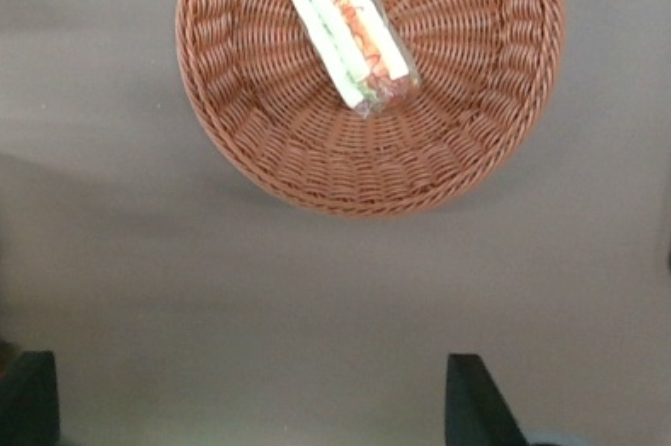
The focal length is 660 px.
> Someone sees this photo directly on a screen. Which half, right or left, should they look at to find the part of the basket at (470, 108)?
right
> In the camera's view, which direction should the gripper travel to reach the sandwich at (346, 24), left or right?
right
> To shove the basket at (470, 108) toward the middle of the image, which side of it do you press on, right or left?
right
